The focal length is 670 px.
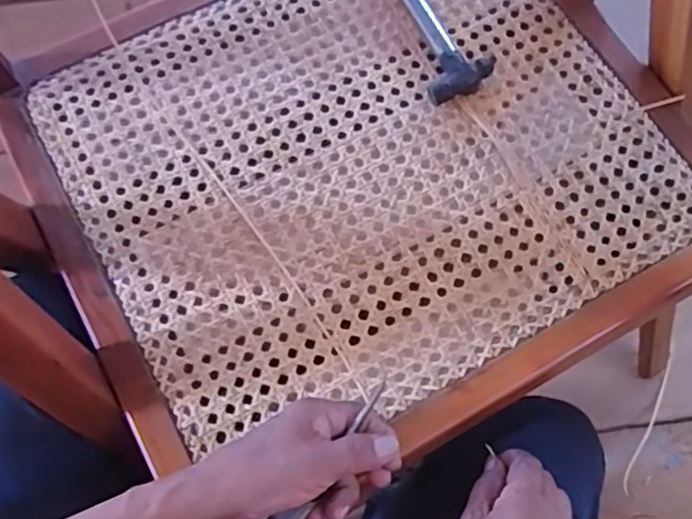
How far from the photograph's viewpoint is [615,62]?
0.581m

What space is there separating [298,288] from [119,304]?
137 mm

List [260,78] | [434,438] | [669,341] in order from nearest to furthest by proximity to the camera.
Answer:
[434,438]
[260,78]
[669,341]

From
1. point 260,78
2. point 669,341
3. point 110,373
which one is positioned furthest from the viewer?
point 669,341

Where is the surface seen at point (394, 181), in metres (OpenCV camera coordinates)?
(0.042, -0.063, 0.558)

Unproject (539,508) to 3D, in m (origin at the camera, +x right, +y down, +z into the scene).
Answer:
(0.126, 0.164, 0.410)

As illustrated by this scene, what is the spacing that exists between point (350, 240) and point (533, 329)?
0.527 feet

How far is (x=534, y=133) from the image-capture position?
55.9cm

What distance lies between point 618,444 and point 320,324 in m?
0.564

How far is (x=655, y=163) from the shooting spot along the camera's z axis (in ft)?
1.740

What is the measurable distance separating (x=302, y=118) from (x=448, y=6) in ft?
0.566

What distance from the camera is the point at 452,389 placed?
0.475 metres

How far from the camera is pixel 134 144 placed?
1.991 feet

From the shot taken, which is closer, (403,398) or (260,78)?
(403,398)

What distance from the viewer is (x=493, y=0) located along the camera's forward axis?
62.3cm

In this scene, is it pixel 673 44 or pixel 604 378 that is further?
pixel 604 378

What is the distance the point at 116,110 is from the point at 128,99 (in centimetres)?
1.4

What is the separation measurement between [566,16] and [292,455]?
459 mm

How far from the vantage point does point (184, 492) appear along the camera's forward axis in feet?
1.289

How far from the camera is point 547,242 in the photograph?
0.515m

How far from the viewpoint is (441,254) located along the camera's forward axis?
20.68 inches

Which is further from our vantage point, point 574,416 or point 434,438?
point 574,416

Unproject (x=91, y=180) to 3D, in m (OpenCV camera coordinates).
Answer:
(-0.200, -0.060, 0.595)
